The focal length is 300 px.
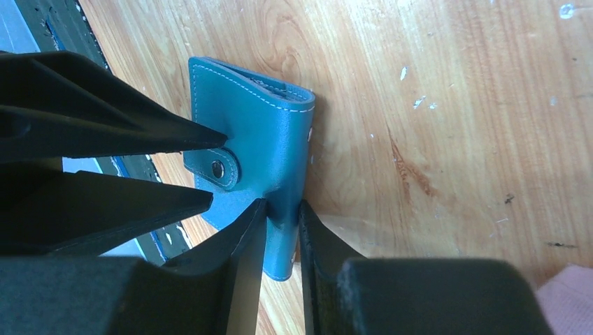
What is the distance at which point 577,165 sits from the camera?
0.261 ft

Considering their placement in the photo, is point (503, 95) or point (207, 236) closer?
point (503, 95)

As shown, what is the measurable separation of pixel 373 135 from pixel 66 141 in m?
0.106

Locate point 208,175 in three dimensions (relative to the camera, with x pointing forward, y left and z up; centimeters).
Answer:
(16.4, 4.7, -0.5)

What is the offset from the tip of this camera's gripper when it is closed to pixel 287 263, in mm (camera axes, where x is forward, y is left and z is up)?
(8, -3, -32)

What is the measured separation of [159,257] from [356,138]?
11.00 inches

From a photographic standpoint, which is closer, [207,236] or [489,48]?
[489,48]

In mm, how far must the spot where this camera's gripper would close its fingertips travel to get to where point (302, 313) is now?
85

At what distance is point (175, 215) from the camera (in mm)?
147

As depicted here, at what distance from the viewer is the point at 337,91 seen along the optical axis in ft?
0.380

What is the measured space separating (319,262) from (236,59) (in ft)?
0.353

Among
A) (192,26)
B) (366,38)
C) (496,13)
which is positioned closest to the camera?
(496,13)

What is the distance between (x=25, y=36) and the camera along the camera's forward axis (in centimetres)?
31.0

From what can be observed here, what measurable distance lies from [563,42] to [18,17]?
0.428 meters

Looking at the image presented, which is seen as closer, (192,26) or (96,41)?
(192,26)

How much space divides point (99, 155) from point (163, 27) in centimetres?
9.5

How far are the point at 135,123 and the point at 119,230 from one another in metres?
0.047

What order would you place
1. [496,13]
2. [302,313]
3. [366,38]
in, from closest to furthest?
[496,13], [366,38], [302,313]

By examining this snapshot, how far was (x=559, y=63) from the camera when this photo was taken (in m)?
0.074

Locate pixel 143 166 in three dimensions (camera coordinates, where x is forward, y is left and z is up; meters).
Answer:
(0.259, 0.130, -0.001)

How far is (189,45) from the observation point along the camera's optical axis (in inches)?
6.27

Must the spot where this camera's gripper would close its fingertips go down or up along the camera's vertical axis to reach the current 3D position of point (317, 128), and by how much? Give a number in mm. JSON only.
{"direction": "up", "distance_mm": 35}

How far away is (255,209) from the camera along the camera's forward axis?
0.126 metres

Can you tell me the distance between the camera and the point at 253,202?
0.137 m

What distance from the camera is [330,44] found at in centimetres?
11.0

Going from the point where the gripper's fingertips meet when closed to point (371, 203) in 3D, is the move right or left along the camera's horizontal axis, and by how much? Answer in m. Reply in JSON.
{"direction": "right", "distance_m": 0.038}

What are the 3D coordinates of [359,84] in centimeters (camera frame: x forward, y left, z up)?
(10.9, -2.4, 2.9)
